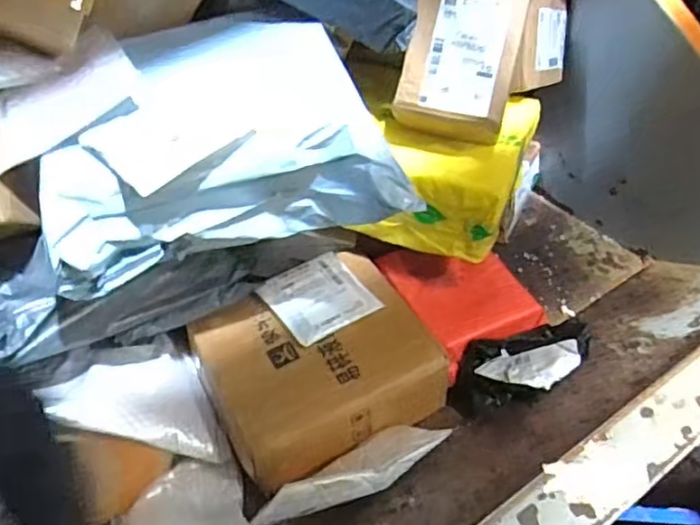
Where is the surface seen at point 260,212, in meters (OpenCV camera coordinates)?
(-0.086, -0.048, 0.608)

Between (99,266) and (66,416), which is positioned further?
(66,416)

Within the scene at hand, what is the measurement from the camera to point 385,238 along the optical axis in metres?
0.78

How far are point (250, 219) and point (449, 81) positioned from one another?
0.26m

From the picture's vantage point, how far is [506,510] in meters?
0.57

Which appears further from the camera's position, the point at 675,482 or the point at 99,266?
the point at 675,482

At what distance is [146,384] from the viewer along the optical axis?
701 millimetres

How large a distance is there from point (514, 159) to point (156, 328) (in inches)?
18.02

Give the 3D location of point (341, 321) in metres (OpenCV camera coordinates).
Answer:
(-0.010, 0.068, 0.729)

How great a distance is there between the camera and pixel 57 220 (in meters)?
0.54

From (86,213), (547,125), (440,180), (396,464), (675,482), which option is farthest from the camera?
(547,125)

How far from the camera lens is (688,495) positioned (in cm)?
82.6

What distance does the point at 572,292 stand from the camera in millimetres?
899

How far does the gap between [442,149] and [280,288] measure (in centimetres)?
25.9

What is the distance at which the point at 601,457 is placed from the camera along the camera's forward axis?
23.60 inches

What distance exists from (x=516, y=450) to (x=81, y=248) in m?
0.46

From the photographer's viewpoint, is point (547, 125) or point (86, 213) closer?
point (86, 213)

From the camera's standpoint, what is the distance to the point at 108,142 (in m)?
0.56

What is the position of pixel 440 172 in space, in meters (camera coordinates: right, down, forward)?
(0.099, -0.099, 0.680)

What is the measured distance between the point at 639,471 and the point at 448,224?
31.8 centimetres

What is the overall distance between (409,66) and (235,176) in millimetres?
240

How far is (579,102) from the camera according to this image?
0.91 metres

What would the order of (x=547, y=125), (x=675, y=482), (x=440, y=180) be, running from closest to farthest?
(x=440, y=180)
(x=675, y=482)
(x=547, y=125)
